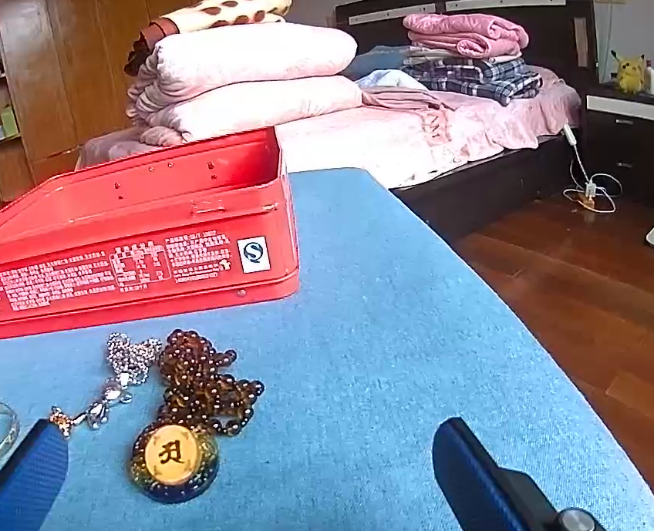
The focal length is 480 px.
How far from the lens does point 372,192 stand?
458 millimetres

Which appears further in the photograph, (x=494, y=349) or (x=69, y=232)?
(x=69, y=232)

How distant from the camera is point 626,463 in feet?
0.455

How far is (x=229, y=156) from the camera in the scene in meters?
0.457

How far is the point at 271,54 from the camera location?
1.269m

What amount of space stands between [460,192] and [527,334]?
53.47 inches

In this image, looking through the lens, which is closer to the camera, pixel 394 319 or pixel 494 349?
pixel 494 349

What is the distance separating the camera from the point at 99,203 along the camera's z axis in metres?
0.457

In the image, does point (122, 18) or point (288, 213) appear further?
point (122, 18)

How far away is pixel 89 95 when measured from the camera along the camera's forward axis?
119.87 inches

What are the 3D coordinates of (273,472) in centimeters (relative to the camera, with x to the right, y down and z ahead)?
(-1.7, 7.3, 15.5)

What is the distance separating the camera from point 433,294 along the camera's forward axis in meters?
0.258

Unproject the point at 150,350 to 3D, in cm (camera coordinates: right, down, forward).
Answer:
(-8.8, 4.2, 22.3)

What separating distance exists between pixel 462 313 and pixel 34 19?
366.4 cm

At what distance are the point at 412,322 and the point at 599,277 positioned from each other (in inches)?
51.20

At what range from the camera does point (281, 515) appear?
0.138 m

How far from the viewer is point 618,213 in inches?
66.36

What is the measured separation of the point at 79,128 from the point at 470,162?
2845 millimetres

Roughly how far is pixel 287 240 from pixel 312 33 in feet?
4.286

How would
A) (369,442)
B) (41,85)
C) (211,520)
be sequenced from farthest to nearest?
(41,85), (369,442), (211,520)

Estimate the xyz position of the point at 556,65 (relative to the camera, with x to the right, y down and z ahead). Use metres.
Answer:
(1.221, -1.037, 2.100)

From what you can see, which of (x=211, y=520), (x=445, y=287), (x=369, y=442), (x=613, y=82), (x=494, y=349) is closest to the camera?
(x=211, y=520)

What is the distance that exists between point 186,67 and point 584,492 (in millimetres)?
1245
